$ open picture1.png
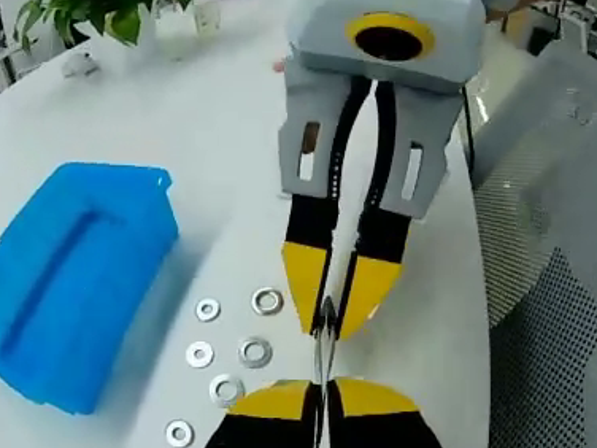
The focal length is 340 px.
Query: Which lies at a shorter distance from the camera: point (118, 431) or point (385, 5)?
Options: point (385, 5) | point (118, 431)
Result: point (385, 5)
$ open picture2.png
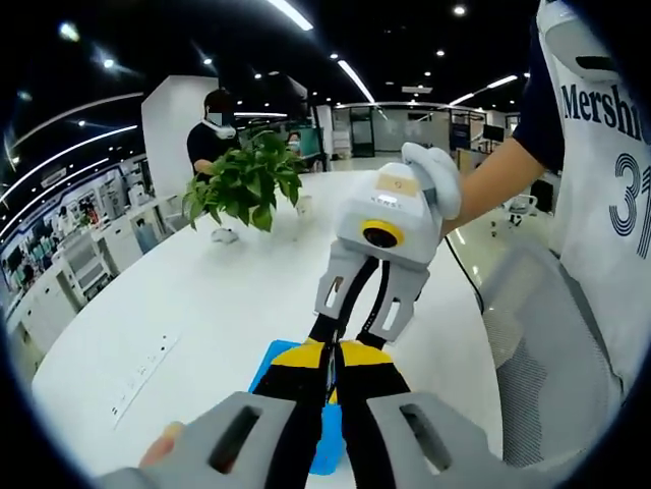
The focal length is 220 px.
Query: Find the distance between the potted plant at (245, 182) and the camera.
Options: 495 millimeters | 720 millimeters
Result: 495 millimeters
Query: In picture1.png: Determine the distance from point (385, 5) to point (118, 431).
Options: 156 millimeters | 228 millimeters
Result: 228 millimeters
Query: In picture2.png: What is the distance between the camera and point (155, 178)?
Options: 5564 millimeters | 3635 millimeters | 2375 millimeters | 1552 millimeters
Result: 2375 millimeters
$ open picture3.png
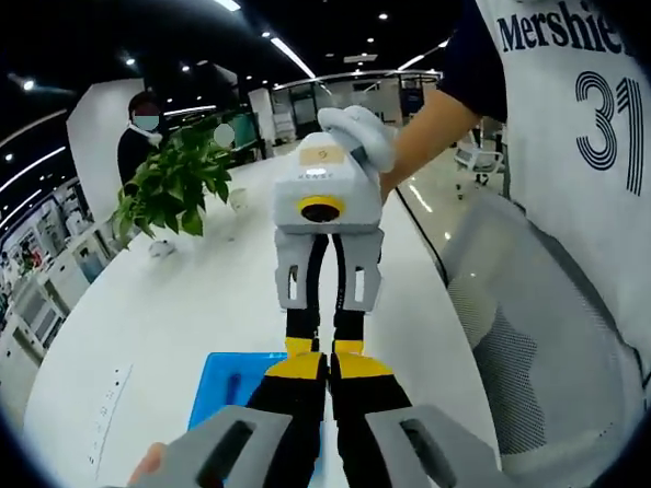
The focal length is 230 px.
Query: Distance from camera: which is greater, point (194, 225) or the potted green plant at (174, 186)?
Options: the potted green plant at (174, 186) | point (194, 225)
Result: point (194, 225)
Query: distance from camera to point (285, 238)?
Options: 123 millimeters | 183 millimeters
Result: 183 millimeters
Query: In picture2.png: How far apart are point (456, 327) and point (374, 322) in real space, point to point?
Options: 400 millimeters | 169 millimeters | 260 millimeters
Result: 260 millimeters
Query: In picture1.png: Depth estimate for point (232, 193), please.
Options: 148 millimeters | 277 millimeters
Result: 277 millimeters
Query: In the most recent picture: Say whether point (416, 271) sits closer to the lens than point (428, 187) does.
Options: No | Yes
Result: Yes
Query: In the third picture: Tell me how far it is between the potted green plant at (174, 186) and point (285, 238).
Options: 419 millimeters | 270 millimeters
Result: 419 millimeters
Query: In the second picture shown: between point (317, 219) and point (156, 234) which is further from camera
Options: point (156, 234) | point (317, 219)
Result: point (156, 234)
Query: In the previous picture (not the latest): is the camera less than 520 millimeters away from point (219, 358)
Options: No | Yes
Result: Yes
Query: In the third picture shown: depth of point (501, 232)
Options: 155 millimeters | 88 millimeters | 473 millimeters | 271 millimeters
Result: 271 millimeters
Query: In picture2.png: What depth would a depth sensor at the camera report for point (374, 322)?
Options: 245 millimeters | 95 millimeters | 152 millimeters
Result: 152 millimeters
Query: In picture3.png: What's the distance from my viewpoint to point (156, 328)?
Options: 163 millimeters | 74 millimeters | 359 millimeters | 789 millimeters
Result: 359 millimeters
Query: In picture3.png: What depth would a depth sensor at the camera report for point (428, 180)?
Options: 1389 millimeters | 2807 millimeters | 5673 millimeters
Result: 2807 millimeters
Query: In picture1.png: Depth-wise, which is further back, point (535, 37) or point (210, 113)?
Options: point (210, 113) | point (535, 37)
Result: point (535, 37)
